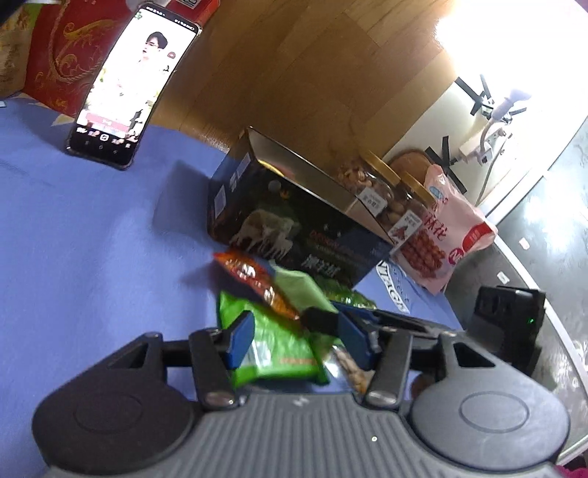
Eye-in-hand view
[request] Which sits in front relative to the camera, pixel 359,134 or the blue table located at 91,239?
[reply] The blue table located at 91,239.
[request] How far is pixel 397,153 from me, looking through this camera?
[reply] 51.1 cm.
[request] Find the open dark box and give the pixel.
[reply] 294,220
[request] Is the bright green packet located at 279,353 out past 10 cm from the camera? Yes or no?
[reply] Yes.
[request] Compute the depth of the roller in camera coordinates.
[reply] I can't find the roller in this picture.
